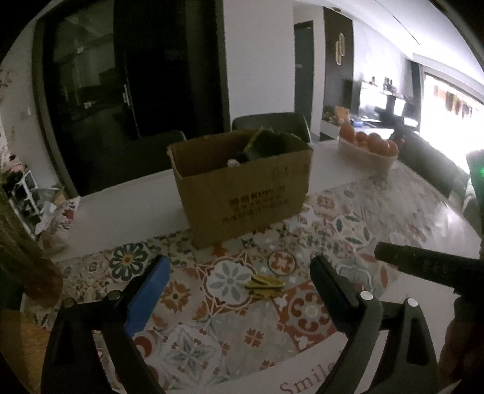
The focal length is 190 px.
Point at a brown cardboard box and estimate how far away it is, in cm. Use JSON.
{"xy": [227, 203], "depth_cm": 29.2}
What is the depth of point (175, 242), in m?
0.350
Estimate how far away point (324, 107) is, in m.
2.363
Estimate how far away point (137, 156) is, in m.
0.553
